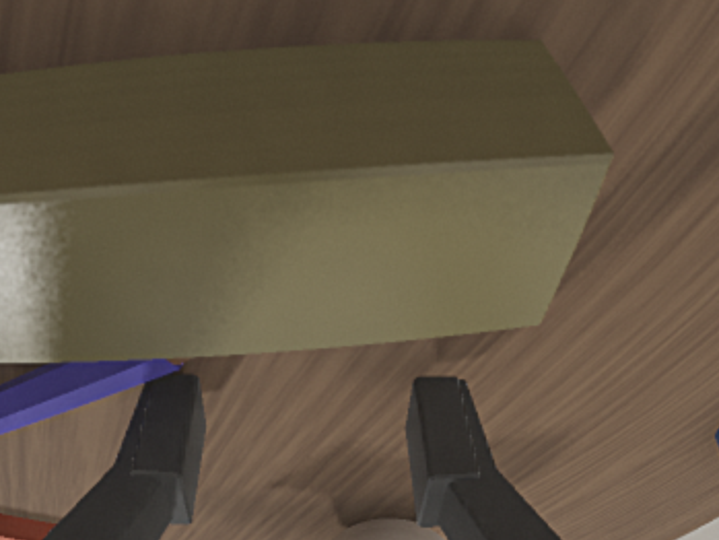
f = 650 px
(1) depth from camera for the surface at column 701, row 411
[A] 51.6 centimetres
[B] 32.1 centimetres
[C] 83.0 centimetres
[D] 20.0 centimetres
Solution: [D]
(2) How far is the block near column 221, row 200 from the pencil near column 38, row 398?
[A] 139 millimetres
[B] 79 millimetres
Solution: [B]
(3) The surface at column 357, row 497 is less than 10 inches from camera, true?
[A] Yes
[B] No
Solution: [A]
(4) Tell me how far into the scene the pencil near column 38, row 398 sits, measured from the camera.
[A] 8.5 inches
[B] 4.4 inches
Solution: [B]
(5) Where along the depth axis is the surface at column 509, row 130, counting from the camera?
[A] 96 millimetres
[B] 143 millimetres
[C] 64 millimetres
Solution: [C]
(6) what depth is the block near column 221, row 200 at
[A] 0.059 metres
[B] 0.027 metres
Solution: [A]
